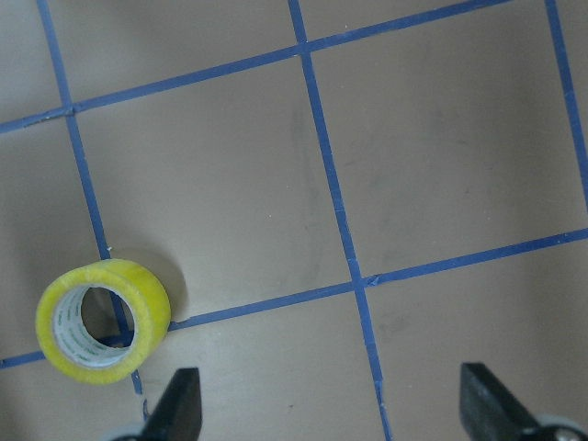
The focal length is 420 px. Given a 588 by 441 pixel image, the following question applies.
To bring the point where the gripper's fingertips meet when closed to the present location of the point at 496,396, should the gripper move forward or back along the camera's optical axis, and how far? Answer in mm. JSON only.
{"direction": "back", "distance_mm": 39}

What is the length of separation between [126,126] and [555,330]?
47.6 centimetres

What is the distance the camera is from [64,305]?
1.333ft

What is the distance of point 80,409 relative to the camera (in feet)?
1.48

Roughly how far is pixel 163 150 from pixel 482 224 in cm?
32.6

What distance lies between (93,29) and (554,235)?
0.50m

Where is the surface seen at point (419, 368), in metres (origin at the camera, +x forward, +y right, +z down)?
(0.432, 0.122, 0.154)

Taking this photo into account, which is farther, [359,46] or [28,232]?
[28,232]

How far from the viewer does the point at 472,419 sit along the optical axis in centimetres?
13.6

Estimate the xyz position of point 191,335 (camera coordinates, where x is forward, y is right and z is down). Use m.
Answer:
(0.440, -0.112, 0.122)

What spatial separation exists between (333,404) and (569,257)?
27.9 centimetres

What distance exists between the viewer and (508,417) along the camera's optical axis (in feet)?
0.37

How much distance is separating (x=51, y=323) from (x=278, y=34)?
34.8 centimetres

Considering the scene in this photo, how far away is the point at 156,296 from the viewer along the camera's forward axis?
0.41m

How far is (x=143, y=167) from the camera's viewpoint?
1.401 feet

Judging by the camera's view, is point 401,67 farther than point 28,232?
No

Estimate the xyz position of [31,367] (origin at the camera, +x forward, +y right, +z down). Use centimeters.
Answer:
(45.0, -28.6, 16.0)

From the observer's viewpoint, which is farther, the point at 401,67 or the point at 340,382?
the point at 340,382

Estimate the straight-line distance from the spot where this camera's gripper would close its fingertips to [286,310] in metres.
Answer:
0.28

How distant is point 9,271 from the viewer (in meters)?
0.44

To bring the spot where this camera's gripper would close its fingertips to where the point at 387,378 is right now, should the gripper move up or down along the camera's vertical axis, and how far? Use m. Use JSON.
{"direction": "down", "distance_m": 0.105}

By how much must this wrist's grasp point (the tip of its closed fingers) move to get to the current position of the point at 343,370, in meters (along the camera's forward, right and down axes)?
(0.275, 0.034, 0.097)

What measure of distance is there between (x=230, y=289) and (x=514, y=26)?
0.38m

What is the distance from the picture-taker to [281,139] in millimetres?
419

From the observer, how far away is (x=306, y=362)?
0.44m
